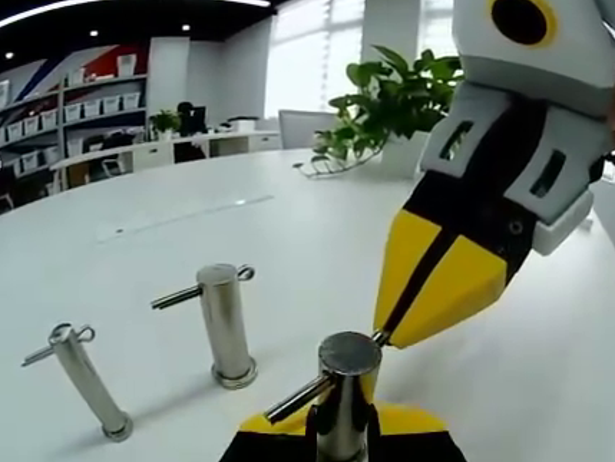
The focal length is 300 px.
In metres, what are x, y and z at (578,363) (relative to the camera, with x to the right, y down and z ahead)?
(0.198, 0.091, 0.140)

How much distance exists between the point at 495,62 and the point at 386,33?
10.094ft

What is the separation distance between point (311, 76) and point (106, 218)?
3.635 m

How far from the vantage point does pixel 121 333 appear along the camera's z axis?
0.178m

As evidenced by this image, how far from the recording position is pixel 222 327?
0.133m

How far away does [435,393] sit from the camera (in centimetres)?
13.8

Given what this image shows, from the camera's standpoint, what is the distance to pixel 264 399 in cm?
13.7

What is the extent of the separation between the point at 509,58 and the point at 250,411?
0.661 ft

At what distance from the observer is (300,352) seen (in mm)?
173

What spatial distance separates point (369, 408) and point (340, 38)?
12.325 ft

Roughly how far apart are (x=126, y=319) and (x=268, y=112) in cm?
448.4

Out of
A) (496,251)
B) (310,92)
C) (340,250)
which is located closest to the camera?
(496,251)

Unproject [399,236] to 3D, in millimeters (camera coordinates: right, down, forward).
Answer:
(35, 2, 114)

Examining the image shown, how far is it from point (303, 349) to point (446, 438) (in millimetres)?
120

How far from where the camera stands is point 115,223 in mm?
396

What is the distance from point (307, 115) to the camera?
5.568ft

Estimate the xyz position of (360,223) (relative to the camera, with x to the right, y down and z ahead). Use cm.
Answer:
(7.0, -1.1, 39.8)

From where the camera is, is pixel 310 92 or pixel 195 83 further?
pixel 195 83

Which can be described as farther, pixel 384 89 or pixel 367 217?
pixel 384 89

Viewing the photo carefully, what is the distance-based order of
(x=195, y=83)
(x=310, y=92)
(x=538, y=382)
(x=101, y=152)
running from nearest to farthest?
1. (x=538, y=382)
2. (x=101, y=152)
3. (x=310, y=92)
4. (x=195, y=83)

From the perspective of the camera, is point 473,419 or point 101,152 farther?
point 101,152

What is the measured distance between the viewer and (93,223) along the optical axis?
1.327ft

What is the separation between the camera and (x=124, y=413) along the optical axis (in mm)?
112
